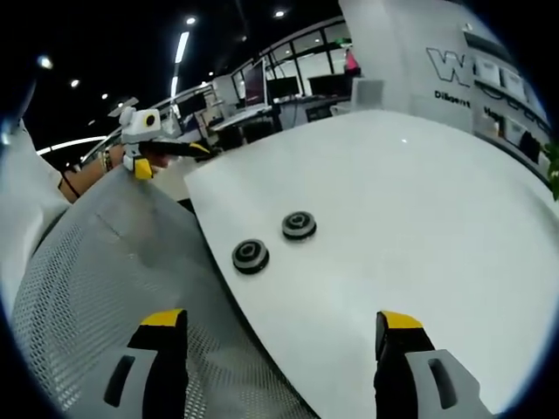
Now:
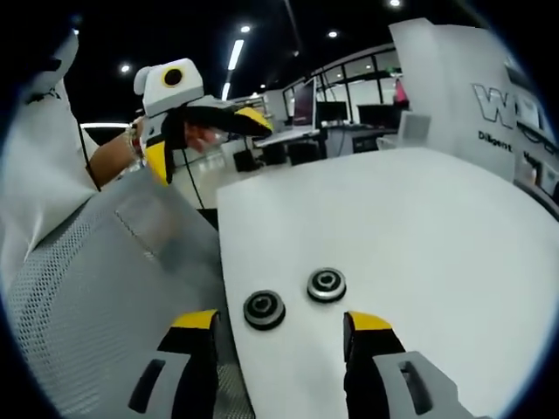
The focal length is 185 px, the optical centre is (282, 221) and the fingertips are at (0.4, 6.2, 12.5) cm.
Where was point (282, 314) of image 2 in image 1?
[266, 255]
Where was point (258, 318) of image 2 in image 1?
[246, 262]
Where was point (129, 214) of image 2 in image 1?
[110, 214]
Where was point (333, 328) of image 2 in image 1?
[311, 258]
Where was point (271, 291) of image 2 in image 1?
[253, 239]
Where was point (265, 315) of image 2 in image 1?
[252, 258]
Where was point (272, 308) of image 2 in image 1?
[257, 252]
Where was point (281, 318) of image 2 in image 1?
[266, 259]
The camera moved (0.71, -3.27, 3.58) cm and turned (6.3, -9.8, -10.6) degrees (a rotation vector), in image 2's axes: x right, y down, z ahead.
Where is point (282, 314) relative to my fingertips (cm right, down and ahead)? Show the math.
In image 1: (266, 255)
Lens distortion: too large to triangulate
Estimated depth ~ 16.8 cm
Right of the camera ~ 0.1 cm
Down from the camera ~ 9.2 cm
Offset = (right, down, depth) - fingertips = (0.1, 9.2, 16.8) - (0.4, 6.2, 12.5) = (-0.3, 3.0, 4.3) cm
If I closed now, would that point be between the fingertips? no
